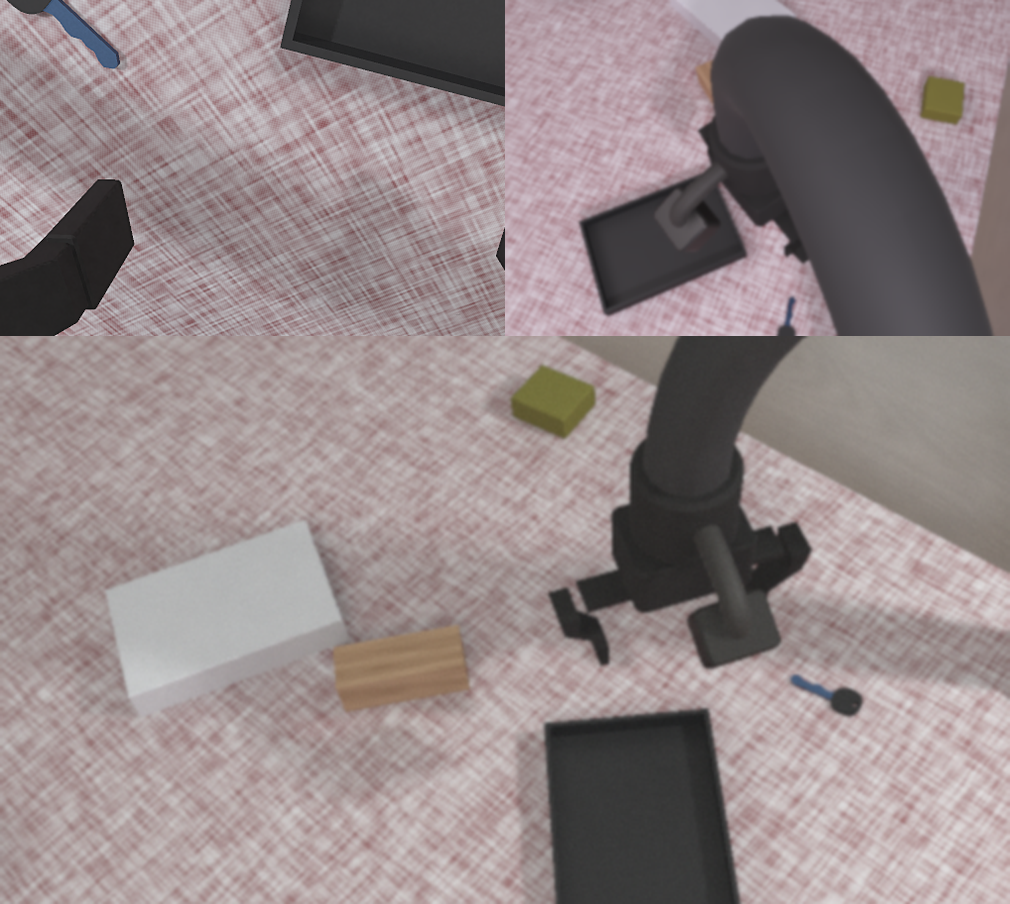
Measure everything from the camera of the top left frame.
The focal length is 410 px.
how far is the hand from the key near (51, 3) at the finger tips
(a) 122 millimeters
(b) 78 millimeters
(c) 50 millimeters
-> a
